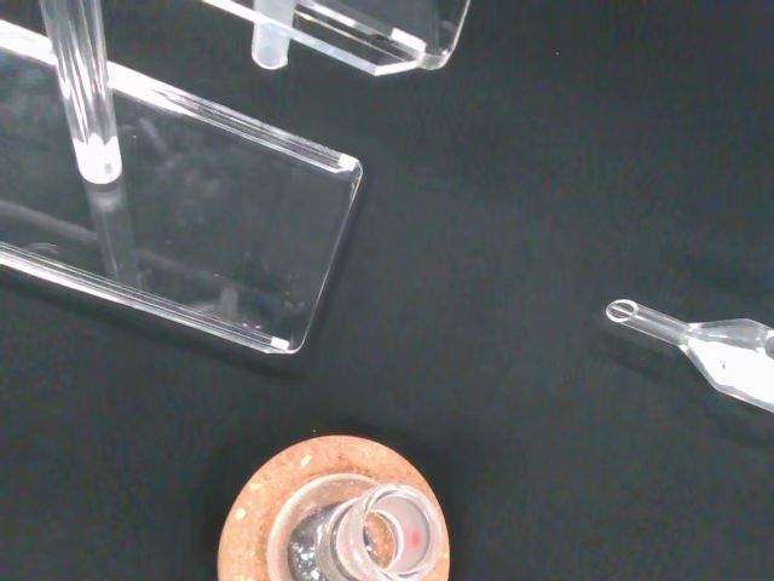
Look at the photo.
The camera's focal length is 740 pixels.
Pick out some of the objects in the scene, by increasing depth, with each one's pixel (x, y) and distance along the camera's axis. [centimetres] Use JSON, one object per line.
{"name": "clear plastic tray", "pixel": [371, 36], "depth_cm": 14.2}
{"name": "clear glass vessel", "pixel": [345, 527], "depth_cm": 20.6}
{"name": "clear glass vessel", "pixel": [74, 28], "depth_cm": 21.4}
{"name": "round cork ring", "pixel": [242, 552], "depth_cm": 24.4}
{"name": "clear plastic tray", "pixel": [220, 222], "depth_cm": 30.6}
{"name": "clear glass flask", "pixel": [734, 356], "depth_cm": 34.1}

